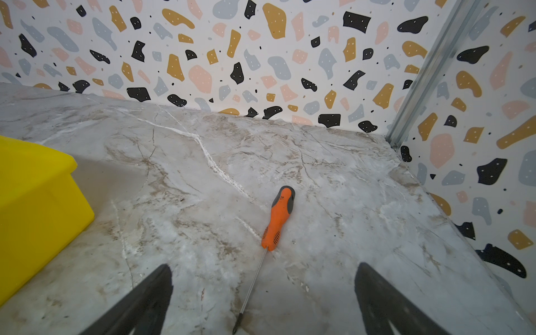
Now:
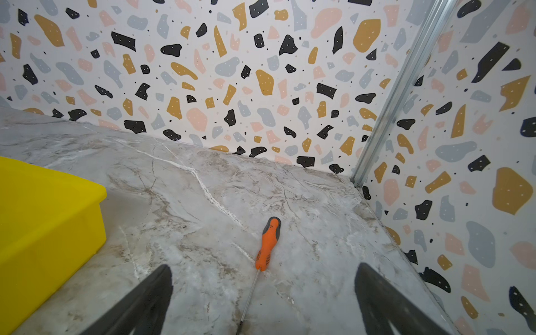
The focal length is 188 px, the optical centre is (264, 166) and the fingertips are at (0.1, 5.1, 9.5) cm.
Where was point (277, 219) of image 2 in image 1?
[290, 188]
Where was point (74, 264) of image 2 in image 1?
[57, 243]
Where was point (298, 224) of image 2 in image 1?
[317, 193]
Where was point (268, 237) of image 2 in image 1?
[278, 211]
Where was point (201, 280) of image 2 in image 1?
[197, 261]
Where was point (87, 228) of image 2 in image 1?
[59, 203]
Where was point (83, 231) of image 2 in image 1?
[55, 207]
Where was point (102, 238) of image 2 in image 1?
[88, 214]
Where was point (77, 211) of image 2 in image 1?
[37, 185]
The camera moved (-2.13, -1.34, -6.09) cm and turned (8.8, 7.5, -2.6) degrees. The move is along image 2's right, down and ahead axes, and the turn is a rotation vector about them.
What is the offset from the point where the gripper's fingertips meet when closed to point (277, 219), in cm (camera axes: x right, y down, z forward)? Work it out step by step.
Match in image 1: (290, 188)
Lens distortion: small
With the camera's turn undone = (290, 188) rotated by (-8.8, -7.5, 2.6) degrees = (264, 218)
Disparity in x = 264 − 277 = -13 px
Pixels from centre = 264 − 264 = 0 px
Depth = (focal length × move right − pixels from centre × move ahead) / disparity = (188 × (-2.13) − 0 × (-6.09)) / (-13) = (-400.44 − 0) / (-13) = -400.44 / (-13) = 30.8 cm
Right of the camera ≈ 2.1 cm
Down from the camera ≈ 8.0 cm
From the fingertips = (right, down, depth) − fingertips = (2.1, 8.0, 30.8) − (0.1, 5.1, 9.5) = (2.0, 2.9, 21.3) cm
Would the fingertips close on that exact spot? no
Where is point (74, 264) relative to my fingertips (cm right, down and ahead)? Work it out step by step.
Match in image 1: (57, 243)
Lens distortion: small
With the camera's turn undone = (57, 243) rotated by (-8.8, -7.5, 2.6) degrees = (-36, 285)
Disparity in x = -36 − 74 = -110 px
Pixels from centre = -36 − 264 = -300 px
Depth = (focal length × move right − pixels from centre × move ahead) / disparity = (188 × (-2.13) − (-300) × (-6.09)) / (-110) = (-400.44 − 1827) / (-110) = -2227.44 / (-110) = 20.2 cm
Right of the camera ≈ -20.5 cm
Down from the camera ≈ 9.9 cm
From the fingertips = (right, down, depth) − fingertips = (-20.5, 9.9, 20.2) − (0.1, 5.1, 9.5) = (-20.6, 4.8, 10.7) cm
Would the fingertips close on that exact spot? no
